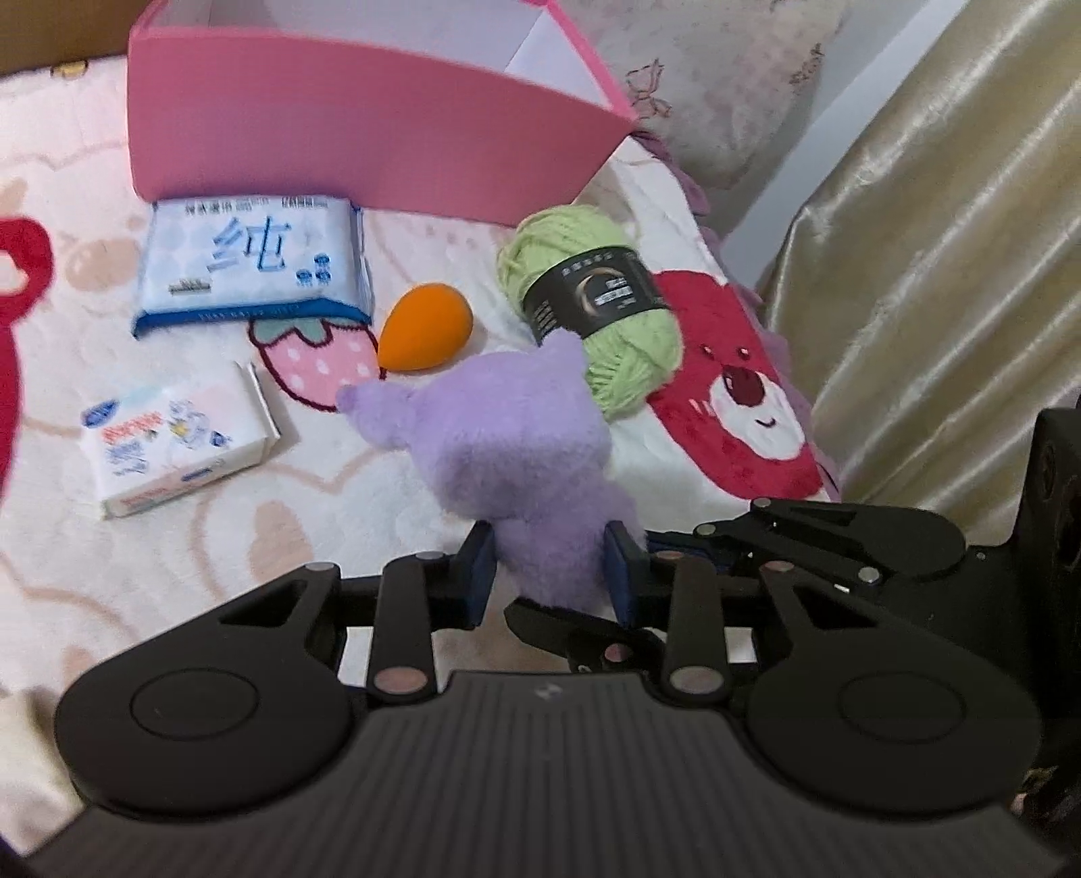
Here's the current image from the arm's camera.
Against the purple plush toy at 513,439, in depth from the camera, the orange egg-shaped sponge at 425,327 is farther.
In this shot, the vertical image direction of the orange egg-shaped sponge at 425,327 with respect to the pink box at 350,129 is down.
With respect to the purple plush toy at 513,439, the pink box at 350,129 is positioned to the left in the frame.
